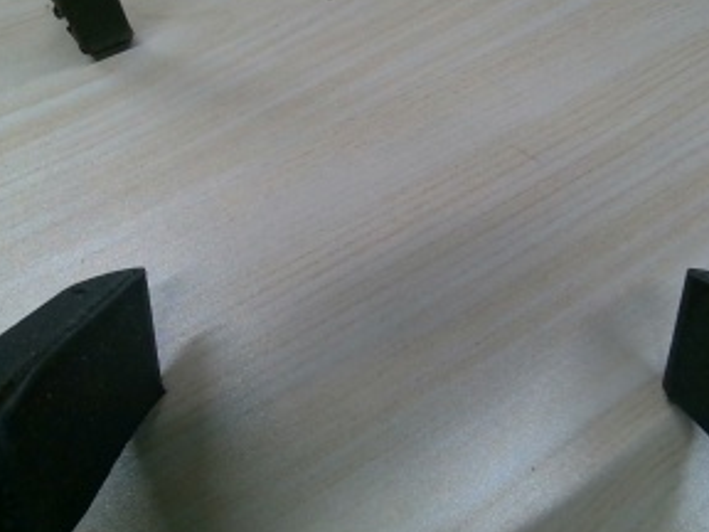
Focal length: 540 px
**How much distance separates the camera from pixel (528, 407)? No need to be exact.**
0.10 m

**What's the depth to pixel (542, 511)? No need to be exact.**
0.09 m

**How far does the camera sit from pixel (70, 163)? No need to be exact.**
0.12 m

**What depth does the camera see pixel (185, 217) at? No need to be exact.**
0.12 m

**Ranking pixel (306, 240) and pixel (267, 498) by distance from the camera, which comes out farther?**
pixel (306, 240)

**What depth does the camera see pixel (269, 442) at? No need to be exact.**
0.10 m

